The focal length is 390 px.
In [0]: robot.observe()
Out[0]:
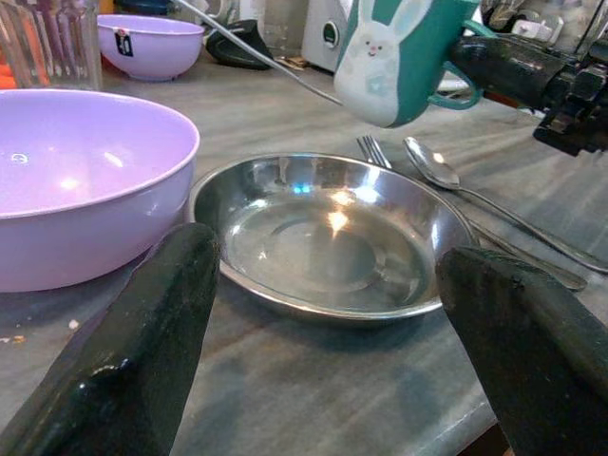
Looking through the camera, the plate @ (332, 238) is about 24.5 cm away.
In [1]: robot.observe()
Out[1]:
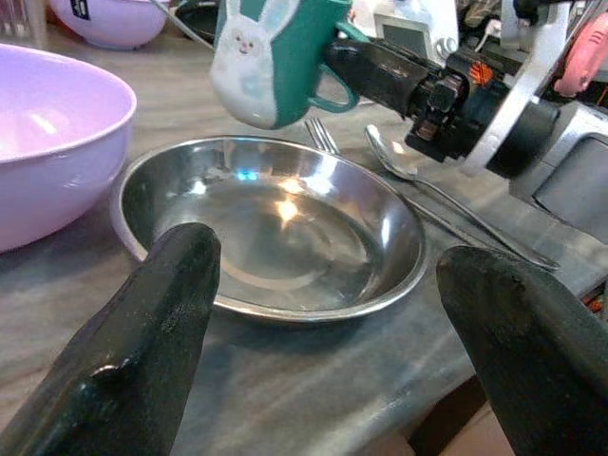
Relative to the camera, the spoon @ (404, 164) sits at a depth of 33.7 cm.
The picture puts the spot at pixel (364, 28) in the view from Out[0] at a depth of 23.7 cm.
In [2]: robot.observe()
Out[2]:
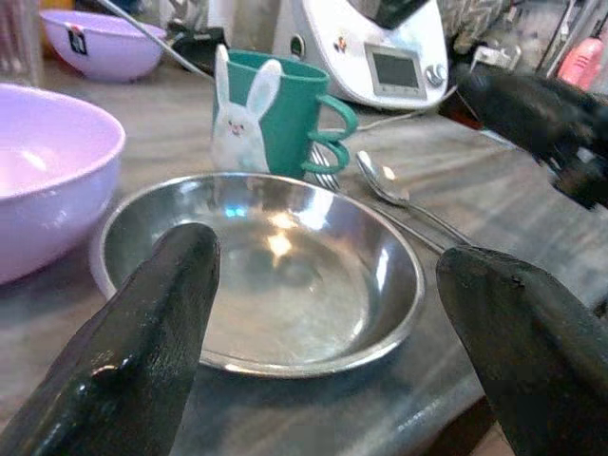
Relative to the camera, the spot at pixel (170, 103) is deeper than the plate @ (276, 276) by 23.9 cm.
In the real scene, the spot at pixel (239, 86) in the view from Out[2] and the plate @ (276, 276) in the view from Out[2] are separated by 12.7 cm, point to point.
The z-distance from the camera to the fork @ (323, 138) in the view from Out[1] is 35.8 cm.
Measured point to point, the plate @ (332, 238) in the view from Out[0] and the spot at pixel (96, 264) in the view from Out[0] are 13.6 cm apart.
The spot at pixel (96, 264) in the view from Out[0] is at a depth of 15.6 cm.
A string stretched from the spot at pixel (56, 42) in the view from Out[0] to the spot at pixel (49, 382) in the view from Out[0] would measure 33.3 cm.
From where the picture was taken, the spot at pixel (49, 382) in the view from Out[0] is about 5.4 cm away.
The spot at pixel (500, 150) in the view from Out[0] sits 46.3 cm from the camera.
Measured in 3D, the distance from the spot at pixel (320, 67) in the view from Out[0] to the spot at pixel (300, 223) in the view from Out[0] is 54.5 cm.
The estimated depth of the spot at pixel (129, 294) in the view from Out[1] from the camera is 6.5 cm.
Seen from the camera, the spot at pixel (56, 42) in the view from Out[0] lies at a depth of 29.6 cm.
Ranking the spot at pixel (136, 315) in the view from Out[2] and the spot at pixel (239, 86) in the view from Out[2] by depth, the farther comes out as the spot at pixel (239, 86) in the view from Out[2].
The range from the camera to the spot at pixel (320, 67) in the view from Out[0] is 70.9 cm.
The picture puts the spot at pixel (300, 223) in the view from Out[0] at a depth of 25.1 cm.
